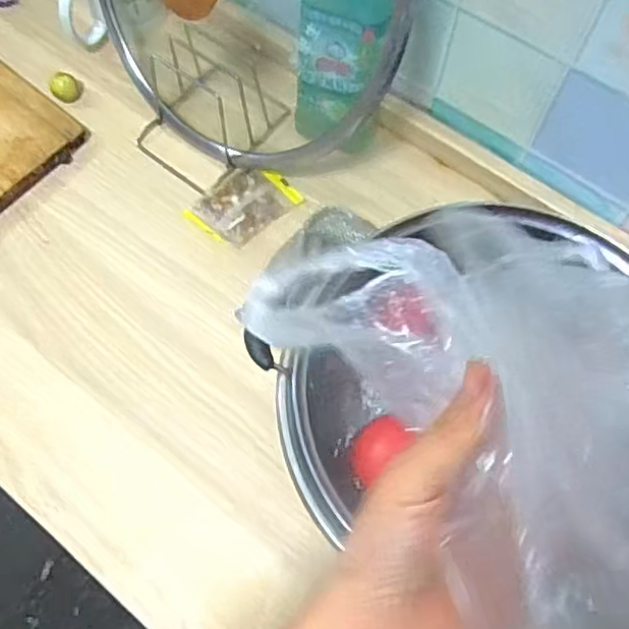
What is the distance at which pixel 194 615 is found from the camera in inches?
19.17

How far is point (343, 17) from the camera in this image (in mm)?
536

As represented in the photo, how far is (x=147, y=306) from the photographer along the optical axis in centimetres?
58.9

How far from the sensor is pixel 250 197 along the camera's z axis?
0.62 m

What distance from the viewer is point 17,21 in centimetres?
72.0

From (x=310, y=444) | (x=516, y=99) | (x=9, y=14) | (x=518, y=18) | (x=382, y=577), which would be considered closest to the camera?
(x=382, y=577)

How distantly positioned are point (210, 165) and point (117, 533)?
348 mm

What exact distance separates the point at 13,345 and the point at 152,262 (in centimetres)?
14.2

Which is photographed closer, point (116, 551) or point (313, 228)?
point (116, 551)

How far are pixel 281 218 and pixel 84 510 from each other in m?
0.31

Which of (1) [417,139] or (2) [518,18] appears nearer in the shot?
(2) [518,18]

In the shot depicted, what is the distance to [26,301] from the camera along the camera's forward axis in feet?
1.96

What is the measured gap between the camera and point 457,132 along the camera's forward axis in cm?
63.1

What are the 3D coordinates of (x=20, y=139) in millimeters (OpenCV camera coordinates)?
(-286, -170, 637)

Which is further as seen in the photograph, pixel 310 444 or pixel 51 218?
pixel 51 218

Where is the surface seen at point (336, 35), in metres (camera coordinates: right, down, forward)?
(0.017, -0.229, 0.550)

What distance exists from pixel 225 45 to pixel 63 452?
407 mm

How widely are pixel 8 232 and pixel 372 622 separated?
53.2 centimetres

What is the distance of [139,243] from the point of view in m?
0.61

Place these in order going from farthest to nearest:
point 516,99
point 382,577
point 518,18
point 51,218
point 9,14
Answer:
point 9,14 → point 51,218 → point 516,99 → point 518,18 → point 382,577

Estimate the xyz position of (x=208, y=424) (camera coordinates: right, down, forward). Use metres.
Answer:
(-0.088, 0.092, 0.549)

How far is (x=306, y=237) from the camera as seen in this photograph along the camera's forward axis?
59.3 centimetres

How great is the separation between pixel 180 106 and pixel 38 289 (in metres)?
0.23
